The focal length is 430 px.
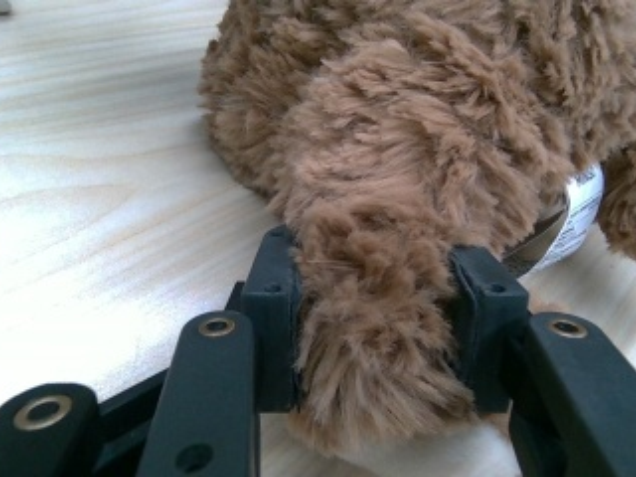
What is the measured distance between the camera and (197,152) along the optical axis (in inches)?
6.27

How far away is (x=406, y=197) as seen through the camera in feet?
0.28

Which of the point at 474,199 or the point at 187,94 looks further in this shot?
the point at 187,94

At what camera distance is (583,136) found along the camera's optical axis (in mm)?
94

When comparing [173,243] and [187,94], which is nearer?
[173,243]

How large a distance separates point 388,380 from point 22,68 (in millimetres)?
172

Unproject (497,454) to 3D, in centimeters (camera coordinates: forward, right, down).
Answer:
(10.1, 4.3, 5.2)

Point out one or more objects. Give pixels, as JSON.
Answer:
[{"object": "white sewn label", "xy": [577, 209]}]

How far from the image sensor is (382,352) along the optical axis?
0.08m

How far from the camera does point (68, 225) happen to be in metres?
0.13

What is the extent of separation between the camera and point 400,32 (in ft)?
0.30

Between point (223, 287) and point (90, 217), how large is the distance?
0.04 m

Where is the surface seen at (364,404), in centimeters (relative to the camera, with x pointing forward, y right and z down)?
(7.6, 0.8, 2.9)

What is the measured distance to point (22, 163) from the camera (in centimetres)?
13.5

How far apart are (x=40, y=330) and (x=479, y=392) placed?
0.10 metres

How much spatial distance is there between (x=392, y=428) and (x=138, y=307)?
0.08 meters

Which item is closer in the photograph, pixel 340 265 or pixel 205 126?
pixel 340 265

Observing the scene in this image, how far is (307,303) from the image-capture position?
8.0 centimetres
